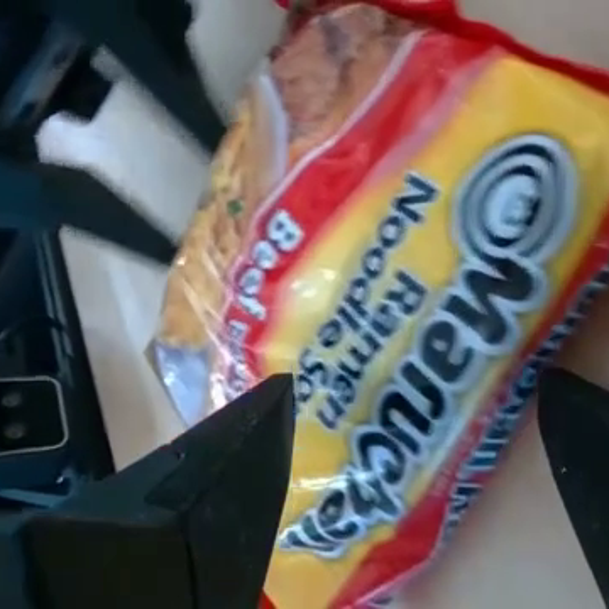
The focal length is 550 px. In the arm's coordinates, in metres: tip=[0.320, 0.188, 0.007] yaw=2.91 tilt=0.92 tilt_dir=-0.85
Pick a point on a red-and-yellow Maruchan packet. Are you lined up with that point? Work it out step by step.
Red-and-yellow Maruchan packet: pixel (450, 170)
Where the gripper would land, going straight down: (423, 398)
Gap right in the picture ≈ 0.017 m
Gap up in the picture ≈ 0.040 m
Picture right, in the arm's axes = (cos(yaw), sin(yaw)) = (cos(2.91), sin(2.91)) = (-0.973, 0.230)
Picture up, in the arm's axes = (-sin(yaw), cos(yaw)) = (-0.230, -0.973)
Move = gap right * picture right + gap up * picture up = 0.017 * (-0.973, 0.230) + 0.040 * (-0.230, -0.973) = (-0.026, -0.035) m
New position = tip + move = (0.320, 0.188) + (-0.026, -0.035) = (0.294, 0.153) m
Length of the move = sqrt((-0.026)^2 + (-0.035)^2) = 0.044 m
Lined up (within 0.02 m)? 0.044 >= 0.02, so no
